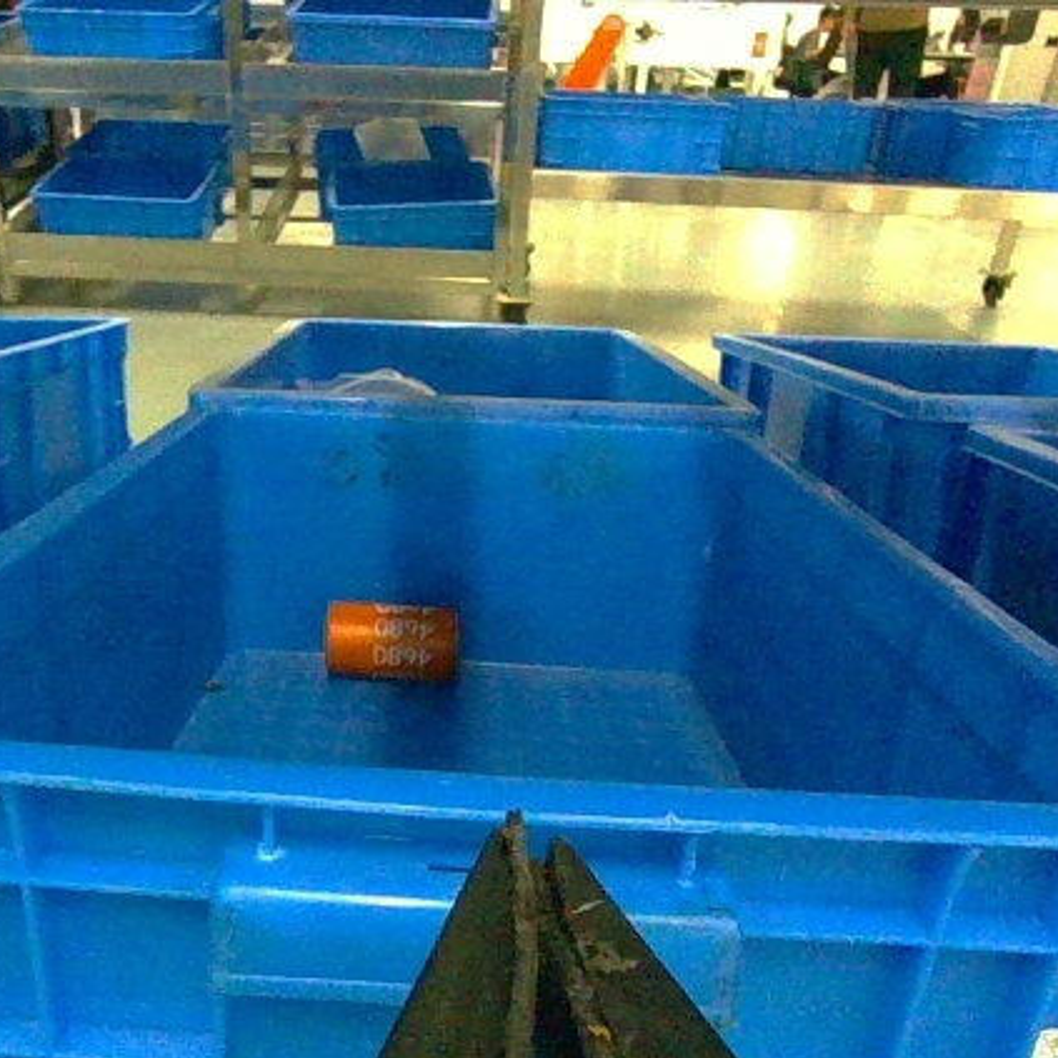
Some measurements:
> What's the biggest dimension of the orange cap at (371,639)?
(A) 8 centimetres (B) 14 centimetres
A
> How far is the orange cap at (371,639) away from the crate at (871,413)?
(A) 57 centimetres (B) 38 centimetres (C) 87 centimetres
B
> What is the distance between the camera and the crate at (871,413)?
(A) 110 centimetres (B) 68 centimetres (C) 42 centimetres (D) 26 centimetres
B
> For this image, determine the depth of the orange cap at (371,639).
(A) 276 centimetres (B) 28 centimetres (C) 128 centimetres (D) 60 centimetres
D
